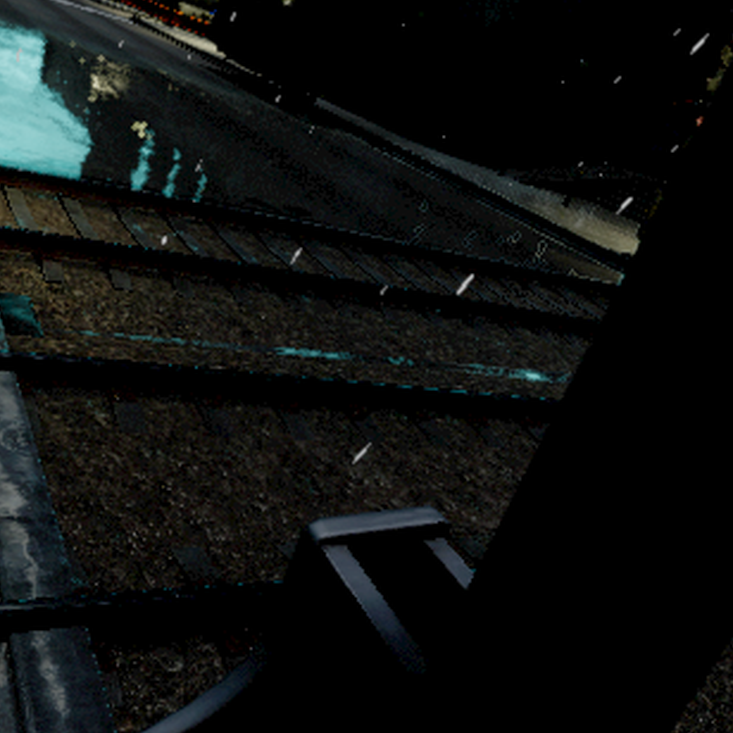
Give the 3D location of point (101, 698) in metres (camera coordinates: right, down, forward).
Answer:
(-1.02, 1.25, 2.94)

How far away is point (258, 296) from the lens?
26.3 ft

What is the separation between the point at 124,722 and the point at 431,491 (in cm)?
305

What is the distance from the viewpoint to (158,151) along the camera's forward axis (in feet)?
44.3

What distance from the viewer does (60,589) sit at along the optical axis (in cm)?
330

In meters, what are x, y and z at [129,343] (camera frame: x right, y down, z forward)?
(-1.97, -0.20, 6.10)

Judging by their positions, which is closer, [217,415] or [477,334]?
[217,415]

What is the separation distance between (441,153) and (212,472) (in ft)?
86.6

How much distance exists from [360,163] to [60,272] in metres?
15.7

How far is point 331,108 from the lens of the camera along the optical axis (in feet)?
106

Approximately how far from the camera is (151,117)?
1651 centimetres

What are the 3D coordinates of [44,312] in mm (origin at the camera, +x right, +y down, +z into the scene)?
(-2711, -454, 6058)

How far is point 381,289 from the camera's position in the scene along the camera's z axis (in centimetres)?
917

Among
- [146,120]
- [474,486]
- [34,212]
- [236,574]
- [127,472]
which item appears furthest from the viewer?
[146,120]

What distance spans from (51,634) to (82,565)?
0.57 m

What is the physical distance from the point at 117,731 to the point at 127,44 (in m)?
34.4

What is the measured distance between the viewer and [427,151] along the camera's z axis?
28.3m

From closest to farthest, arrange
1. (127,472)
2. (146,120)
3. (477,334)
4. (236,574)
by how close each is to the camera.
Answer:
(236,574)
(127,472)
(477,334)
(146,120)

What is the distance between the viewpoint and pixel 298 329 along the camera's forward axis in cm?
779

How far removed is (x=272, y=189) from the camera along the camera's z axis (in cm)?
1391

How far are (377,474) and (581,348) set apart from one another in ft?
20.0

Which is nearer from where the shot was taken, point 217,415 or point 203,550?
point 203,550
